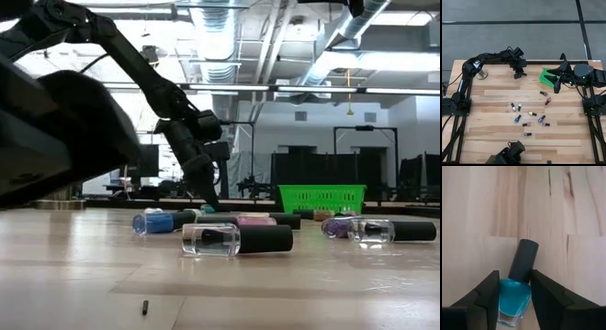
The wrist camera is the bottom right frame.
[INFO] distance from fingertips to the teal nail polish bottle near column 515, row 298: 0.9 in.
